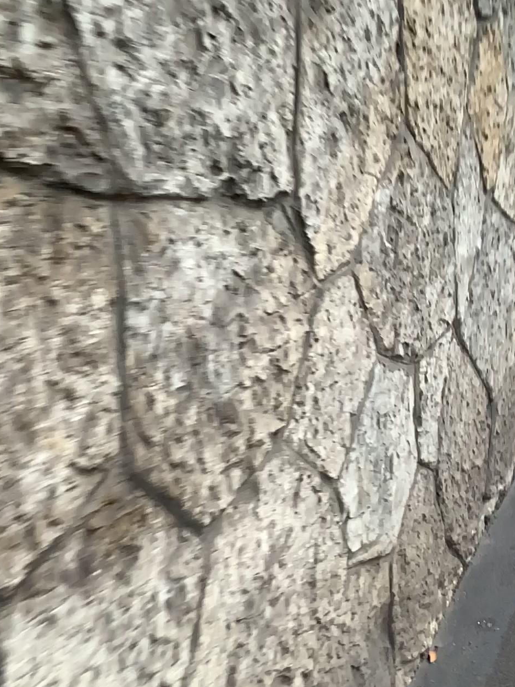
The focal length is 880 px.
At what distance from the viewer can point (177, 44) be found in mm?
1077

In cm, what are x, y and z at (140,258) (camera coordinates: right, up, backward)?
(-14, 10, -104)

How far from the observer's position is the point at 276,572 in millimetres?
1383

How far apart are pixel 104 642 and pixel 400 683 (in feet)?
3.57

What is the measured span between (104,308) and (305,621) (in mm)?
757

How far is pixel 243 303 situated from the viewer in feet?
4.13

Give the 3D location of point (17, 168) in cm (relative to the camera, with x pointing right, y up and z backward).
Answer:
(-24, 17, -86)

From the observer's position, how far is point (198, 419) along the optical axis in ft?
3.80

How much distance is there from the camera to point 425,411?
1964 millimetres

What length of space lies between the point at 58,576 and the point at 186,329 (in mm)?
349

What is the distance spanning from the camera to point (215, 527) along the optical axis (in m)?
1.21

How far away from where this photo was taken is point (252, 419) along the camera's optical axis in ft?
4.23

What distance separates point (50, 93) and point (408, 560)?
1374 millimetres

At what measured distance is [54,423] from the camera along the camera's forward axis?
3.00ft

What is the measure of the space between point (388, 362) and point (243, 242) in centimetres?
61

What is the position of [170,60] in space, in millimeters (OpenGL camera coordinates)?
(-108, 347, -1064)

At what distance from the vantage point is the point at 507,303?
99.4 inches
